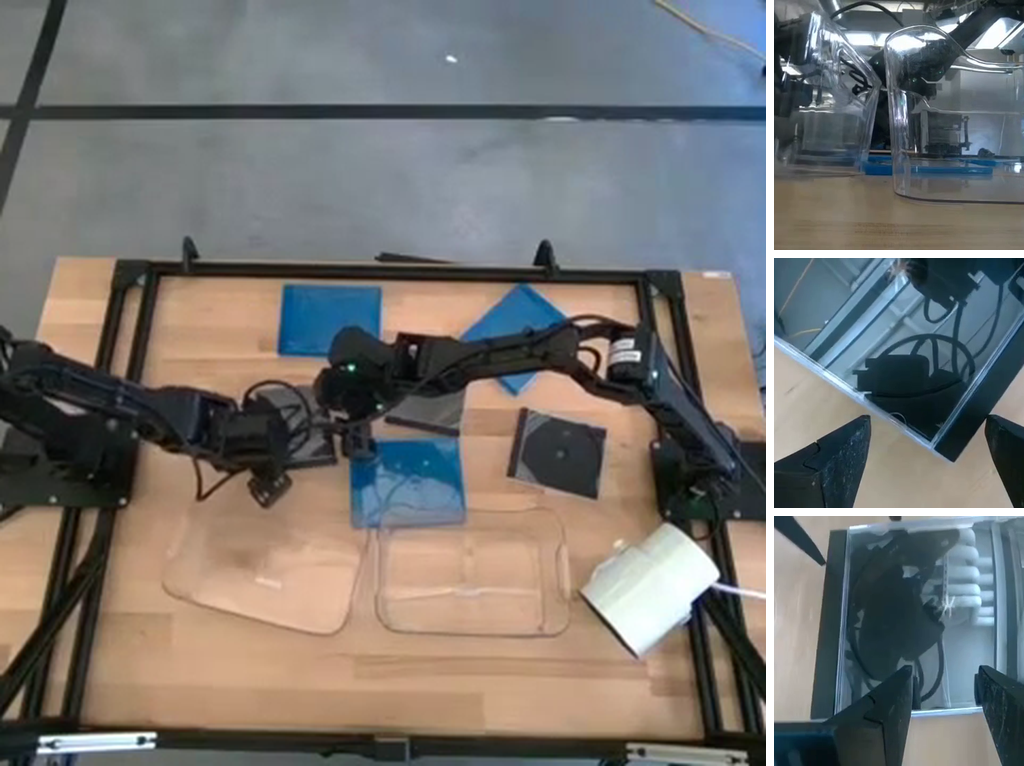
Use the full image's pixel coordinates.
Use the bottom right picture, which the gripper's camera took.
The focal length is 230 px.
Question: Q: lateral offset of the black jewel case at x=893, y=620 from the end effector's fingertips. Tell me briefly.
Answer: 31 millimetres to the left.

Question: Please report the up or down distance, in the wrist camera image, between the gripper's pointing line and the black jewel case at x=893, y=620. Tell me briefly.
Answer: It's 21 millimetres up.

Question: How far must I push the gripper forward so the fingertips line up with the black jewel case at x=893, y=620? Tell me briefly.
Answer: I'd say 32 millimetres.

